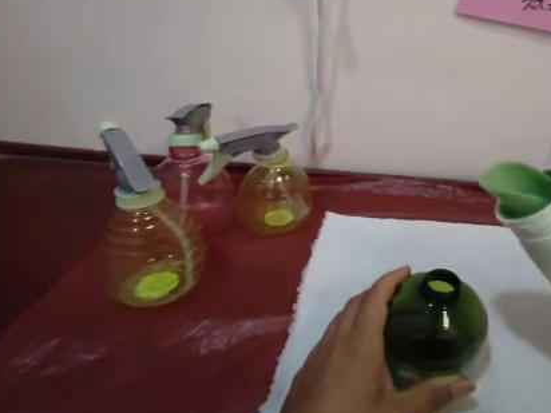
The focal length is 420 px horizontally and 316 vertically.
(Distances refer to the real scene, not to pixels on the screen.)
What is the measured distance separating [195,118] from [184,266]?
185 millimetres

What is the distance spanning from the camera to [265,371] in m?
0.409

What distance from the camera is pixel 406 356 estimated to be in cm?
33.6

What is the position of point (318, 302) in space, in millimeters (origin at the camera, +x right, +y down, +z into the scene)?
(43, 111, 445)

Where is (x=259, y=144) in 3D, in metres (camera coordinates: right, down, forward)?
(-0.018, -0.077, 0.434)

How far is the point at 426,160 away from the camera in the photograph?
1.887 feet

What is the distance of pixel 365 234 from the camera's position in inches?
20.26

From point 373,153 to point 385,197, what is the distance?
81 mm

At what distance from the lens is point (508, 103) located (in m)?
0.464

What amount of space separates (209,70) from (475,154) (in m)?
0.374

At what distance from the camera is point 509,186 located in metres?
0.239

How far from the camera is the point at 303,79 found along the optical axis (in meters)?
0.507

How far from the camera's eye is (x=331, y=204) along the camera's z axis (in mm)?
567

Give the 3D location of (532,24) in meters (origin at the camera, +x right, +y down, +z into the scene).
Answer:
(0.270, -0.251, 0.365)

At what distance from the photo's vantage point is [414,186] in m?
0.578
